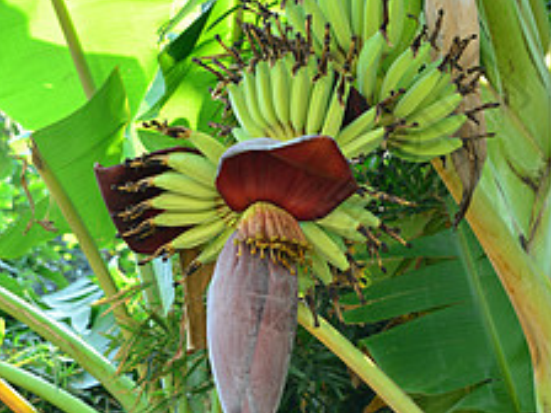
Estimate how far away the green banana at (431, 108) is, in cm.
105.2
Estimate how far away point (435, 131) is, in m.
1.062
